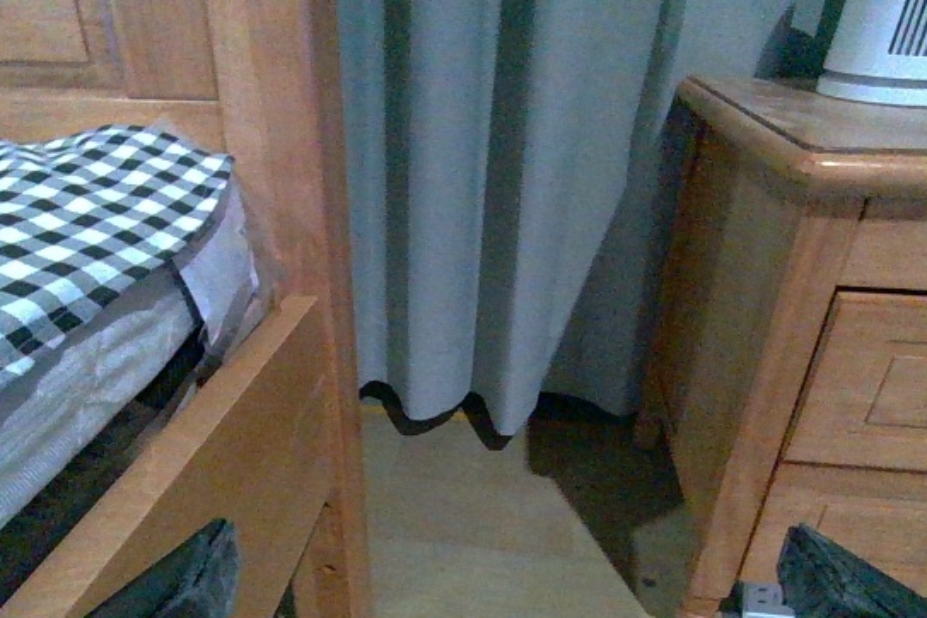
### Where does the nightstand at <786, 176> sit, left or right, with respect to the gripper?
That's right.

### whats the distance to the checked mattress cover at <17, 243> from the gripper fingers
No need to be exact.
About 277 mm.

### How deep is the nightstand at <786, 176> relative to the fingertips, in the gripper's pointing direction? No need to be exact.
373 mm forward.

